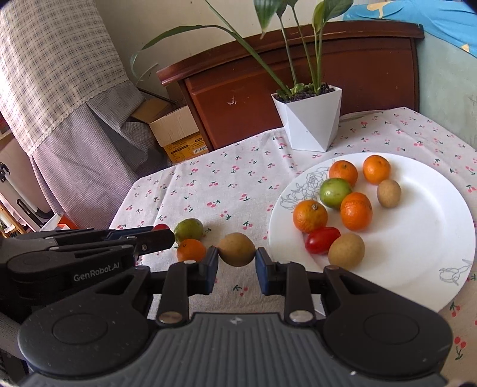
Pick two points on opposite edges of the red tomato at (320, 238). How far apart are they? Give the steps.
Physical size ~ 2.7 cm
Edges: (309, 253), (330, 226)
Apparent size = sqrt((330 - 309)**2 + (253 - 226)**2) = 34 px
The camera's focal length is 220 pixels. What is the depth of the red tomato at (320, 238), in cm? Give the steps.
Depth = focal length * physical size / apparent size = 220 * 2.7 / 34 = 17.5 cm
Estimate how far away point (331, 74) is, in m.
0.30
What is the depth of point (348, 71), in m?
0.29
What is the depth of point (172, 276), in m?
0.08
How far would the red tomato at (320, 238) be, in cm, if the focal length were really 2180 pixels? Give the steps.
Depth = focal length * physical size / apparent size = 2180 * 2.7 / 34 = 173.1 cm
